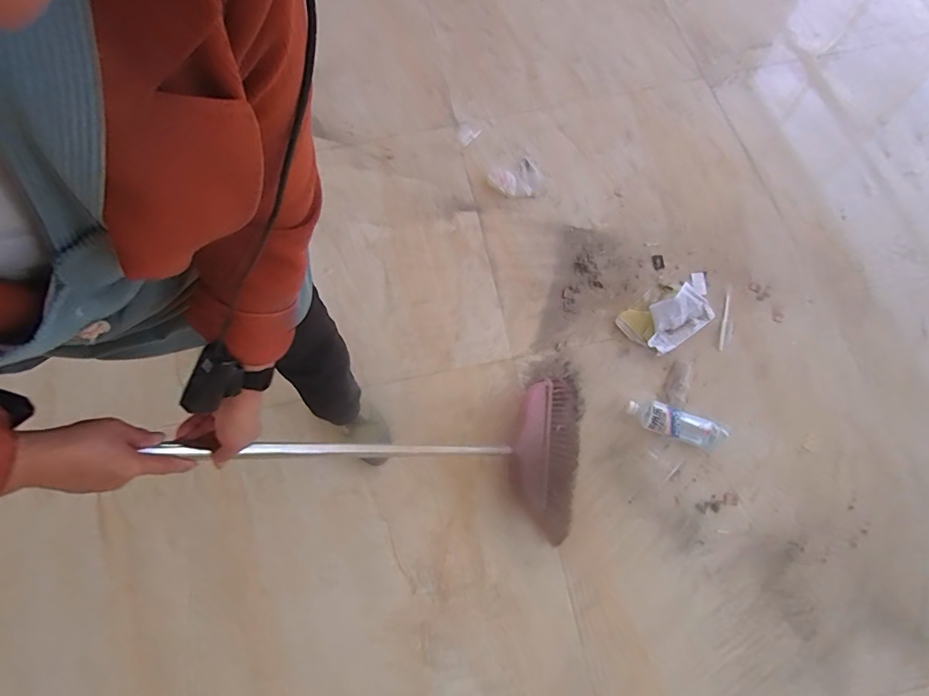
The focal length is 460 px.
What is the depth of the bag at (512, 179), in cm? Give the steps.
Edge pixels: (487, 177), (544, 177)
Actual size ≈ 16.3 cm
Size in pixels = 544 - 487 = 57 px
Distance from the camera = focal length · actual size / size in pixels = 460 · 16.3 / 57 = 131.5 cm
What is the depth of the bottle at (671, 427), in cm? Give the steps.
Edge pixels: (628, 404), (725, 439)
Actual size ≈ 22.6 cm
Size in pixels = √((725 - 628)² + (439 - 404)²) = 103 px
Distance from the camera = focal length · actual size / size in pixels = 460 · 22.6 / 103 = 100.9 cm
